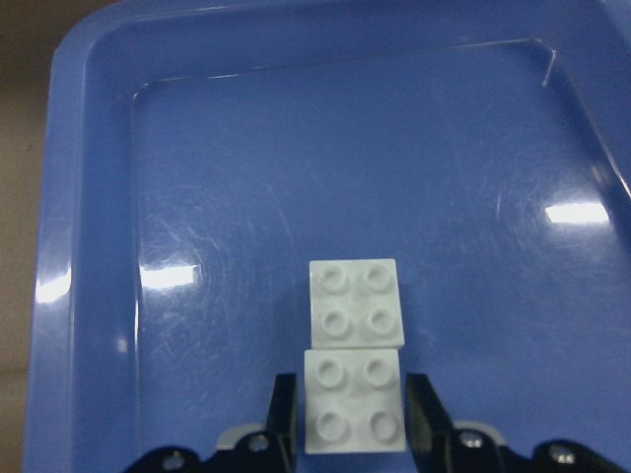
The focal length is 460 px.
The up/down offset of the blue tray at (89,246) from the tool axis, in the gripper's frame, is 5 cm up.
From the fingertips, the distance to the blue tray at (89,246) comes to 11 cm.
